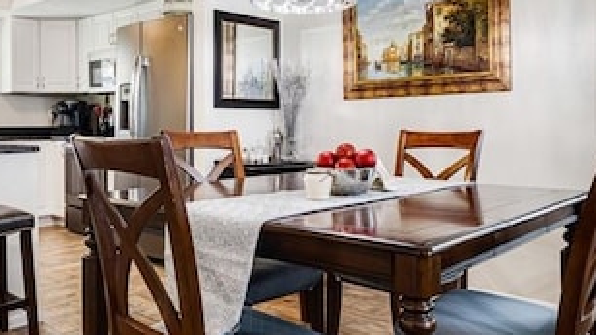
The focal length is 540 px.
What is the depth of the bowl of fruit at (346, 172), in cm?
197.8
